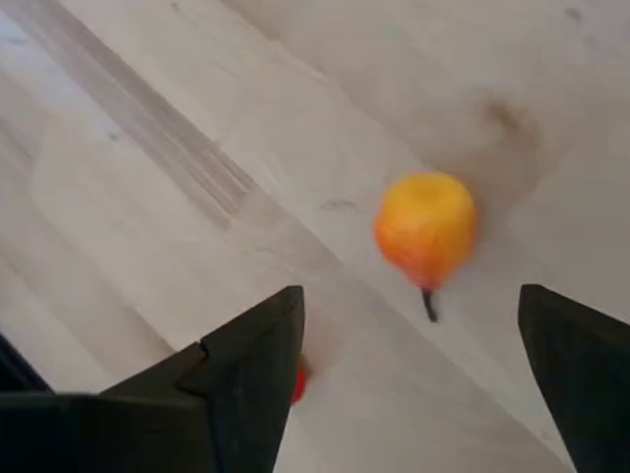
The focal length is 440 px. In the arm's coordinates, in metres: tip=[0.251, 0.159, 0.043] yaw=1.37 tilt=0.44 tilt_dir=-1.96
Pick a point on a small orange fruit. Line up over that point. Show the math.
Small orange fruit: pixel (424, 226)
Spot straight below the gripper: (437, 265)
Error right in the image ≈ -0.004 m
Error up in the image ≈ 0.013 m
Image right, in the arm's axes = (cos(yaw), sin(yaw)) = (cos(1.37), sin(1.37)) = (0.199, 0.980)
Image up, in the arm's axes = (-sin(yaw), cos(yaw)) = (-0.980, 0.199)
Move = error right × image right + error up × image up = -0.004 × (0.199, 0.980) + 0.013 × (-0.980, 0.199) = (-0.014, -0.001) m
New position = tip + move = (0.251, 0.159) + (-0.014, -0.001) = (0.237, 0.158) m
Length of the move = √((-0.014)² + (-0.001)²) = 0.014 m
Lined up before the move (within 0.02 m)? 0.014 < 0.02, so yes
